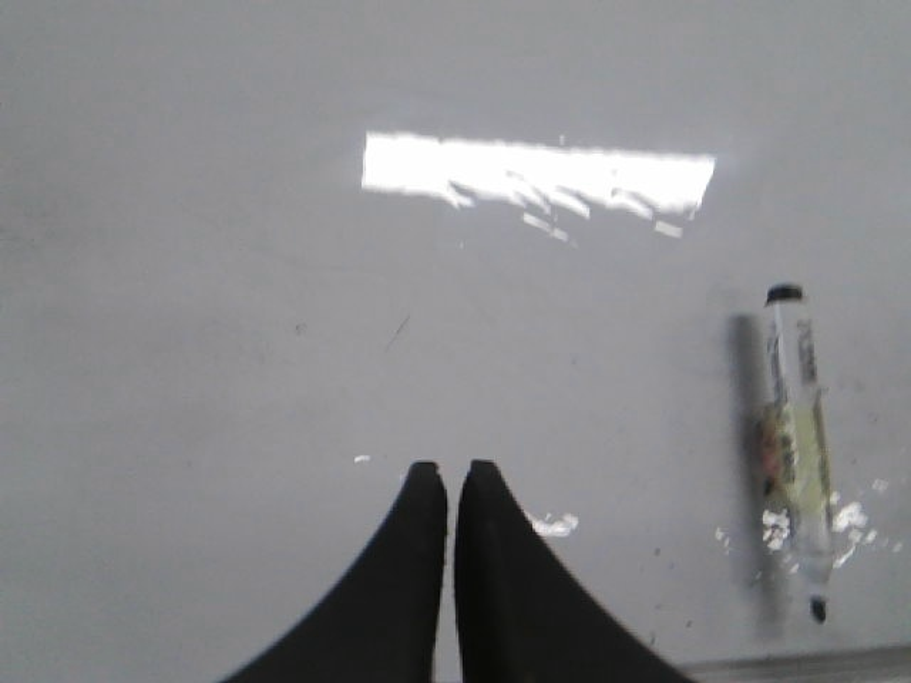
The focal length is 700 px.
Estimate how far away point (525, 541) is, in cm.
8.7
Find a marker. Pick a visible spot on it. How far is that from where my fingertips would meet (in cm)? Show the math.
Where the fingertips would meet: at (453, 512), depth ≈ 11.6 cm
Marker: at (794, 456), depth ≈ 27.4 cm
Ahead = object depth − fingertip depth = 27.4 − 11.6 = 15.8 cm
Right of the fingertips ≈ 13.1 cm
Down from the fingertips ≈ 2.2 cm
Distance = √(ahead² + right² + down²) = √(15.8² + 13.1² + 2.2²) = 20.6 cm
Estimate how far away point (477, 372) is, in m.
0.271
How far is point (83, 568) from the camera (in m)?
0.228
